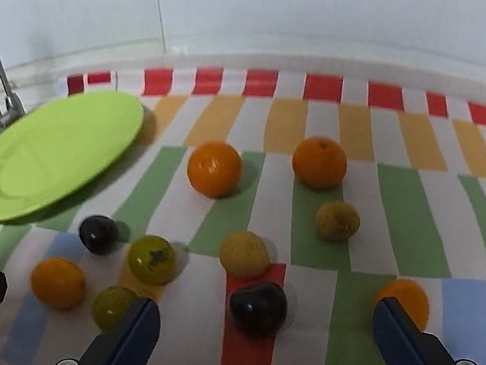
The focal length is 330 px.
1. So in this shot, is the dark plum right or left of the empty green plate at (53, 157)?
right
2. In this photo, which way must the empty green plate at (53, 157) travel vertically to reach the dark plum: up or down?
down
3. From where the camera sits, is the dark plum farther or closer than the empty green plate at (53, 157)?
closer
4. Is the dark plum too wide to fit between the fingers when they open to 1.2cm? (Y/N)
Y
